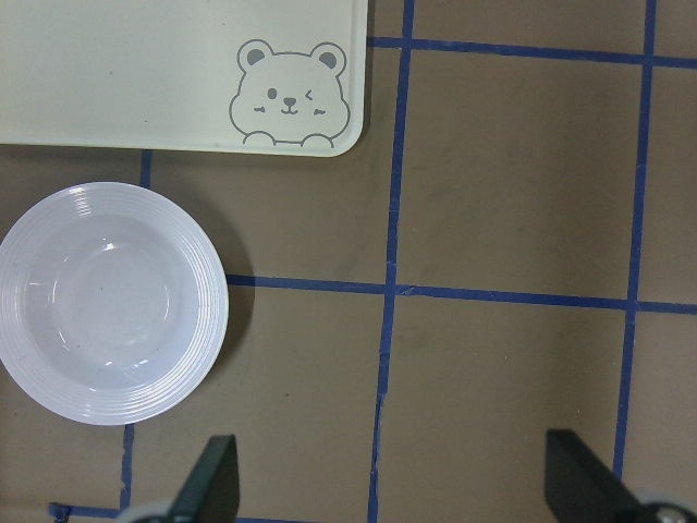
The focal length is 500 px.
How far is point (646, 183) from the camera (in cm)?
49.7
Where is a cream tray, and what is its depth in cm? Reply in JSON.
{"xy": [131, 76], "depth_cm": 48.9}
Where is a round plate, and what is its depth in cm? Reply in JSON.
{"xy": [109, 302], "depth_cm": 49.1}
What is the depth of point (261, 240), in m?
0.496
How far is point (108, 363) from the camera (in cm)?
48.9
